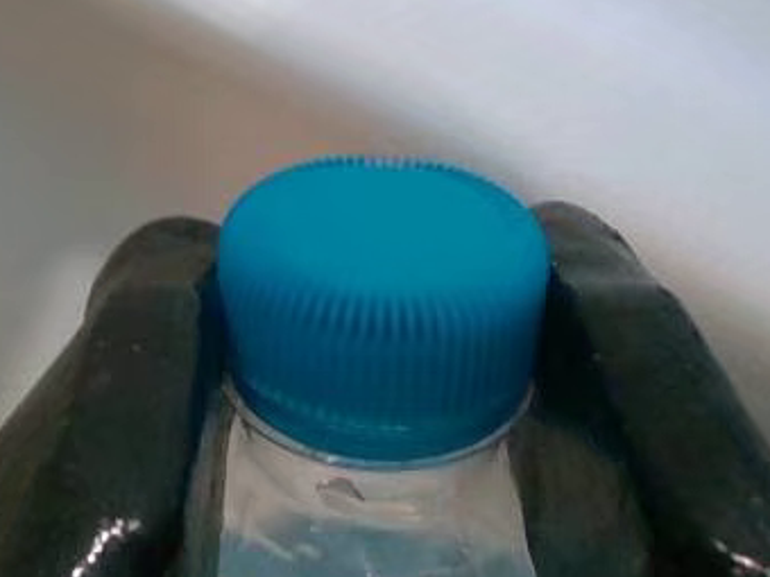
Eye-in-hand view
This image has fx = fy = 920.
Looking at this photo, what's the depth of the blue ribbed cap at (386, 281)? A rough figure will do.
0.07 metres
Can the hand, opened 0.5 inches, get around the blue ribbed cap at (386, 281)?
nope
